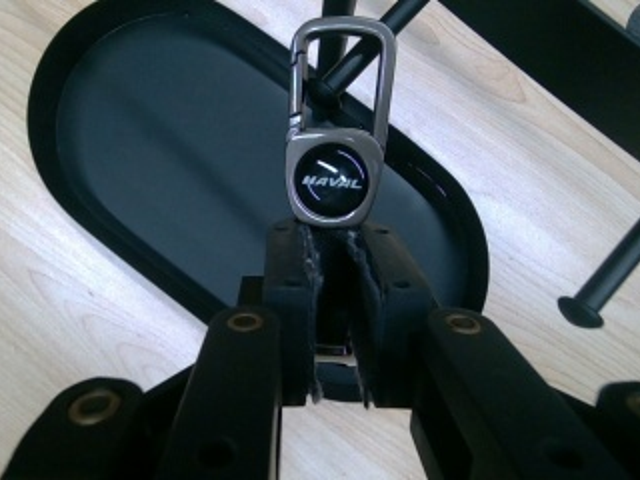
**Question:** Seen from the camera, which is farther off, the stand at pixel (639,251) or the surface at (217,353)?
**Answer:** The stand at pixel (639,251)

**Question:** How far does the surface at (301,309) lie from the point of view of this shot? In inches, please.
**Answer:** ~3.1 inches

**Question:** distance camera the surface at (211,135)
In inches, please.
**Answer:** ~10.7 inches

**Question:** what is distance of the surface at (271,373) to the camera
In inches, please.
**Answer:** ~2.4 inches

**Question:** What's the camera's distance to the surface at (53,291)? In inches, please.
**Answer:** ~10.5 inches

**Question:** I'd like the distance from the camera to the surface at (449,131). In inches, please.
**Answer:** ~11.1 inches

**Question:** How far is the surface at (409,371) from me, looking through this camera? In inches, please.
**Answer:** ~3.2 inches

